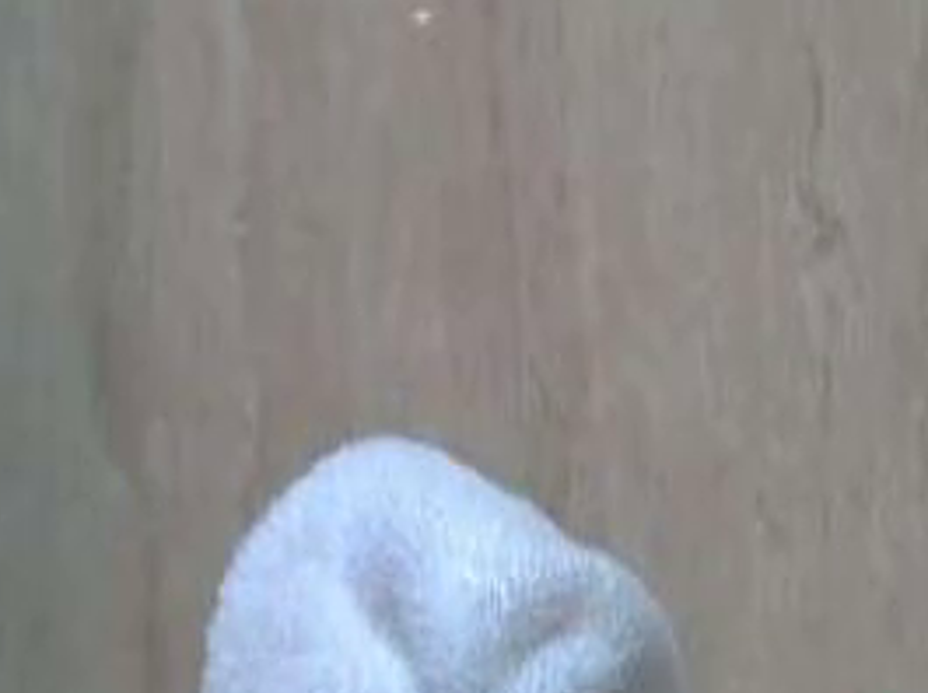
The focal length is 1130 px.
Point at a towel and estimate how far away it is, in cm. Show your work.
Pixel: (421, 670)
Edge pixels: (205, 675), (681, 685)
Size in pixels = √((681 - 205)² + (685 - 675)²) = 476 px
Real size ≈ 9.7 cm
Distance from the camera = focal length · real size / size in pixels = 1130 · 9.7 / 476 = 23.0 cm
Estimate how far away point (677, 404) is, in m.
0.429
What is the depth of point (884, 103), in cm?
42.5
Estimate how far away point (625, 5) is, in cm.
42.7
